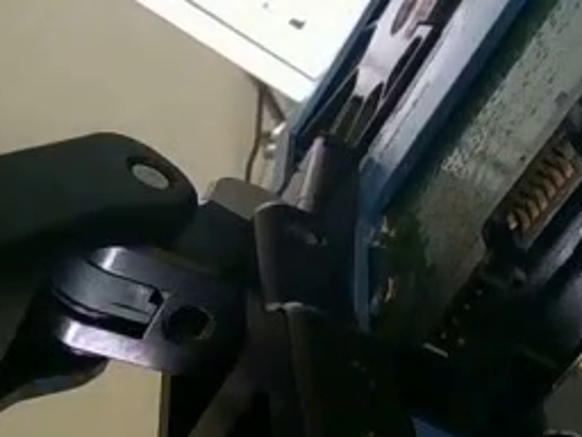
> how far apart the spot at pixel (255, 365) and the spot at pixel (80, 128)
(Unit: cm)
138.0cm
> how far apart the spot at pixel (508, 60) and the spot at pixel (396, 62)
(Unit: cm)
3.8cm
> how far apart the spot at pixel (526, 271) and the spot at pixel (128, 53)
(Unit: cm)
130.6cm
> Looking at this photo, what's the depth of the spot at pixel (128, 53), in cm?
136.3cm
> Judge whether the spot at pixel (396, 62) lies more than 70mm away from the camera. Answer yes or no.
yes
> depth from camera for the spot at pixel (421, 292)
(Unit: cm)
11.7cm
